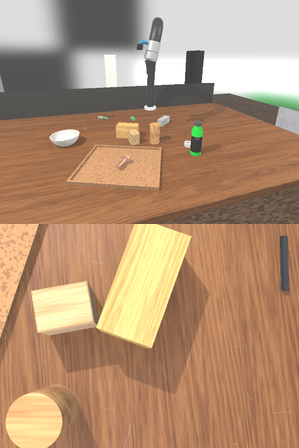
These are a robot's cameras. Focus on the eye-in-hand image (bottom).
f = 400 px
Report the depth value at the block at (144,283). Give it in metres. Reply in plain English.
The block at (144,283) sits 0.343 m from the camera.
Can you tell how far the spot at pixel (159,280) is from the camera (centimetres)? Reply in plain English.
The camera sees the spot at pixel (159,280) at a depth of 34.4 cm.
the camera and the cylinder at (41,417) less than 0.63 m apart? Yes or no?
Yes
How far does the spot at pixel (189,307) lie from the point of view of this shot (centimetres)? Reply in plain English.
The depth of the spot at pixel (189,307) is 40.6 cm.
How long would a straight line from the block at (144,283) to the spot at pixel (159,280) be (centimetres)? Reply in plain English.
Measured in 3D, the distance from the block at (144,283) to the spot at pixel (159,280) is 1.4 cm.
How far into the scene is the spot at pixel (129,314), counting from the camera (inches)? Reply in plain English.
From where the picture was taken, the spot at pixel (129,314) is about 13.4 in away.
